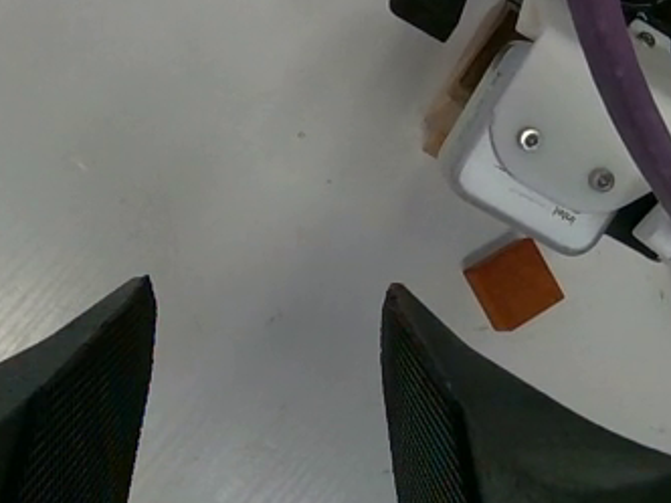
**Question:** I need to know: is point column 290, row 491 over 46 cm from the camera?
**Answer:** no

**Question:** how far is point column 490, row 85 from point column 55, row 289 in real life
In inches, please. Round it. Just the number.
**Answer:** 7

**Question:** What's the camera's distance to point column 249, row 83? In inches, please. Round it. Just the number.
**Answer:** 13

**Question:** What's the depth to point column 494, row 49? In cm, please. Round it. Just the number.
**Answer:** 29

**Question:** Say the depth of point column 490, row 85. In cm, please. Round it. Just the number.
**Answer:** 19

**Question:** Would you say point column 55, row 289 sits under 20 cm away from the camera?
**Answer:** no

